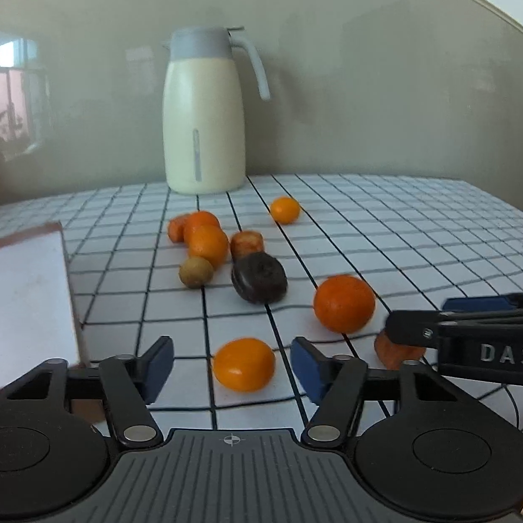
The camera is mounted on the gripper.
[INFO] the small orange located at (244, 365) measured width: 0.035 meters
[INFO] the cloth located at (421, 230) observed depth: 0.356 meters
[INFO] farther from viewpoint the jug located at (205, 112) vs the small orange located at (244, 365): The jug
